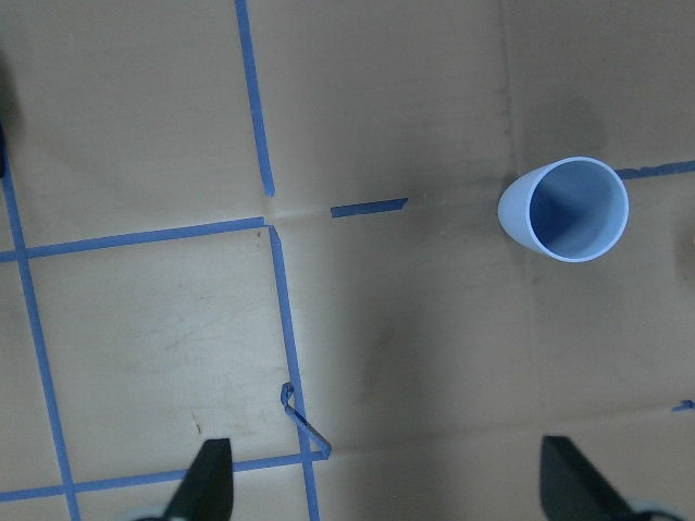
### Judging from the image, how far is the spot at pixel x=226, y=252 from the spot at pixel x=269, y=17? (Unit: mm) Answer in JSON.
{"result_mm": 218}

### Tell me how far it is between the spot at pixel x=280, y=308 and the spot at pixel x=485, y=474. (Unit: mm) Answer in JSON.
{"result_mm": 268}

### Depth of the spot at pixel x=165, y=451 from the viewer? (Unit: mm) Answer in JSON.
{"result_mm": 501}

### Judging from the image, how far is the spot at pixel x=165, y=451 from the spot at pixel x=131, y=189? (Unit: mm) Answer in JSON.
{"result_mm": 259}

### Camera-to-spot at pixel x=269, y=17 range? (Unit: mm) Answer in JSON.
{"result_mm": 454}

### Is the spot at pixel x=226, y=252 less than 900 mm away from where the picture was taken? Answer in JSON.
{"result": true}

### How far away does the spot at pixel x=388, y=404 sit from the point where this was shot? (Unit: mm) Answer in JSON.
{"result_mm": 498}

### How much distance separates the camera from the spot at pixel x=131, y=189? (Unit: mm) Answer in JSON.
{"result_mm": 471}

